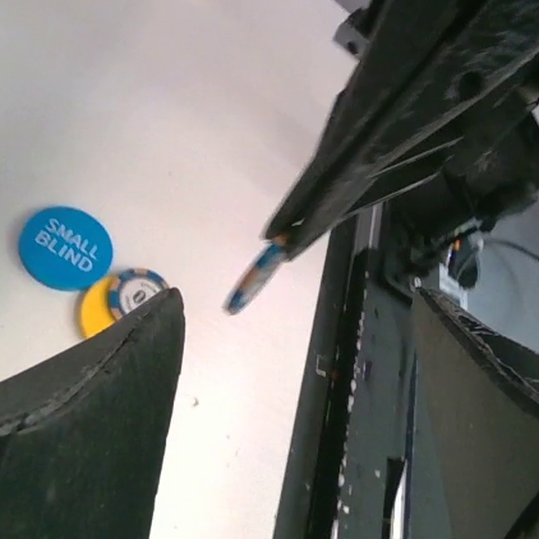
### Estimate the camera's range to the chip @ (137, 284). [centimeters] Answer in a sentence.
The distance between the lens and the chip @ (137, 284) is 31.6 cm.

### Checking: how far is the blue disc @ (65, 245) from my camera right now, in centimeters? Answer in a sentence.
Along the camera's viewing axis, the blue disc @ (65, 245) is 30.1 cm out.

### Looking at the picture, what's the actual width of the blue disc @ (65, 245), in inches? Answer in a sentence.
The span of the blue disc @ (65, 245) from edge to edge is 1.9 in.

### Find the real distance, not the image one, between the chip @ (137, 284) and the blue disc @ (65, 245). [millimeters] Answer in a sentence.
distance from the chip @ (137, 284) to the blue disc @ (65, 245) is roughly 44 mm

